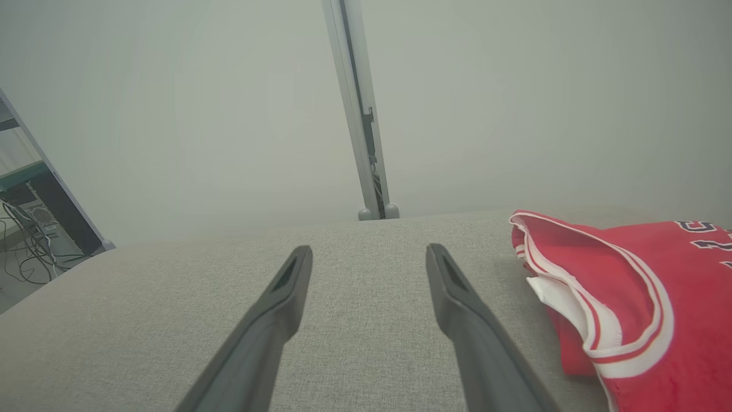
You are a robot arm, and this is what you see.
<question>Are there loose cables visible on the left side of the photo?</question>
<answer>Yes, a tangle of dark cables is visible at the left edge.</answer>
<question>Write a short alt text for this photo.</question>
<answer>A robot gripper's two fingers reach over a grey surface with a red and white garment lying to the right.</answer>
<question>Is it the surface at (602, 245) or the garment at (629, 297) that's farther from the camera?</question>
<answer>surface at (602, 245)</answer>
<question>What distance separates the surface at (185, 184) from the camera, in centimetres? Number only.</question>
<answer>81.9</answer>
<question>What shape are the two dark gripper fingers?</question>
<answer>Long and narrow with rounded tips</answer>
<question>Distance from camera: which is greater, the surface at (332, 237) or the surface at (381, 164)?</question>
<answer>surface at (381, 164)</answer>
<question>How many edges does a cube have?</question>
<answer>Twelve edges</answer>
